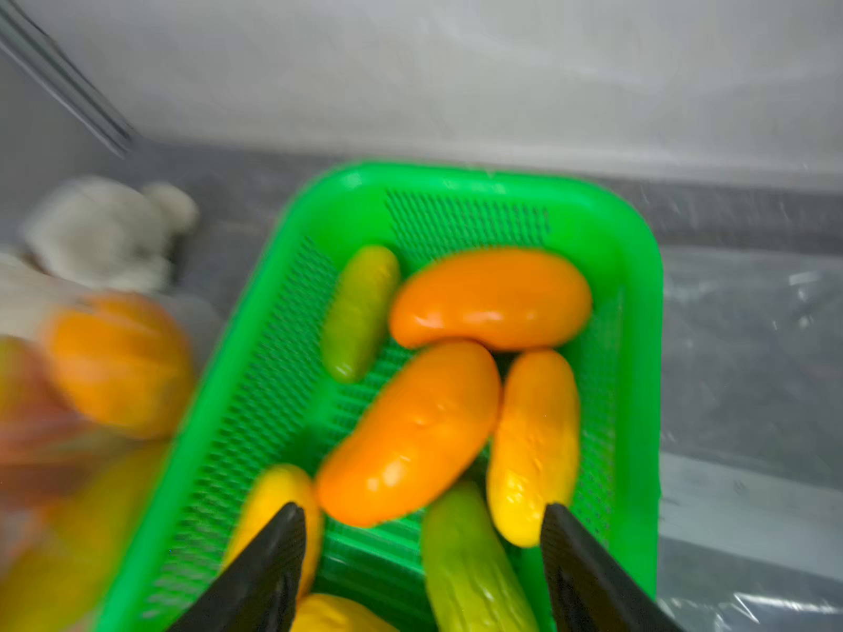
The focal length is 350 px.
How far is the basket @ column 647, row 328 from where the picture was taken? Answer in cm. Format: JSON
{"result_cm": 19.3}
Is the orange mango @ column 411, row 432 left or right of the robot hand? Format: JSON
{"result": "left"}
what sideways move puts the gripper in line with the basket @ column 647, row 328? Answer in cm. Format: JSON Positive means right.
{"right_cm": 11.9}
How far is the orange mango @ column 411, row 432 in front of your fingers, counting only the gripper's forward direction? Answer in cm. Format: JSON
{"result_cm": 10.6}
